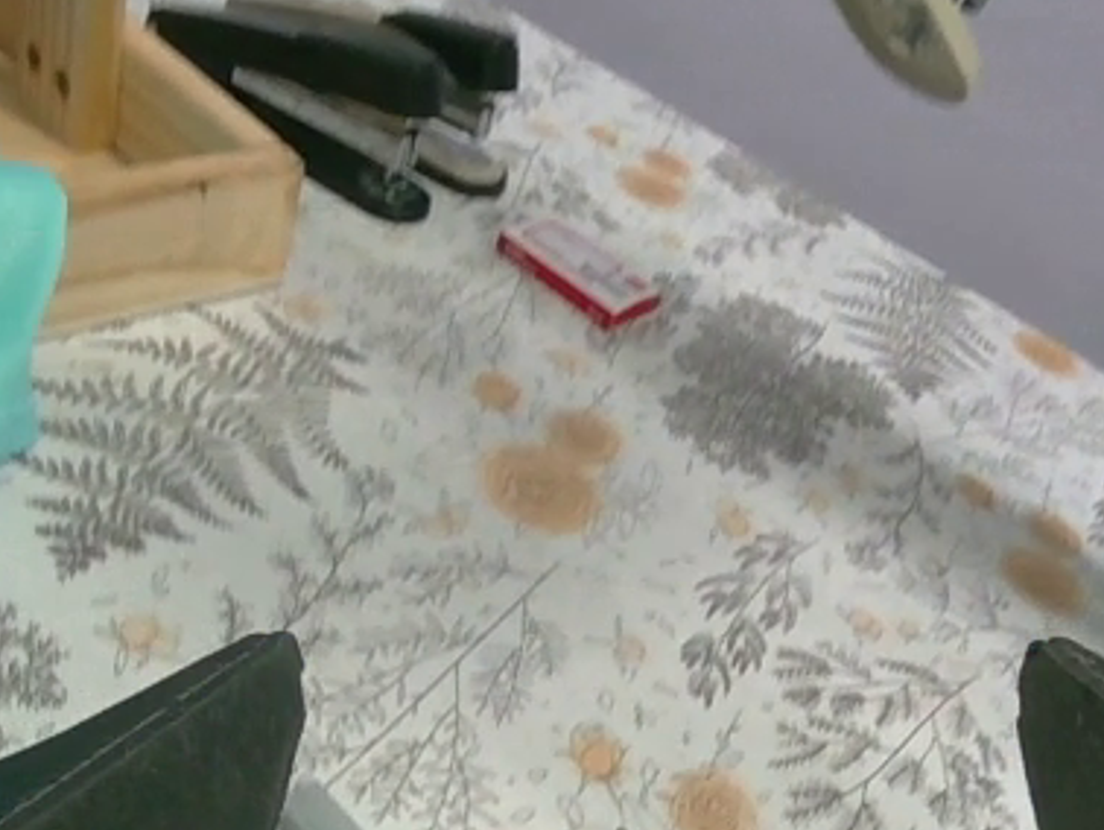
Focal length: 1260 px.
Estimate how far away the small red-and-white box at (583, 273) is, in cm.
59.2
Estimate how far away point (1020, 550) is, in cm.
54.2
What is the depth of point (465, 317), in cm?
52.5
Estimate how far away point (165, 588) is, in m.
0.362
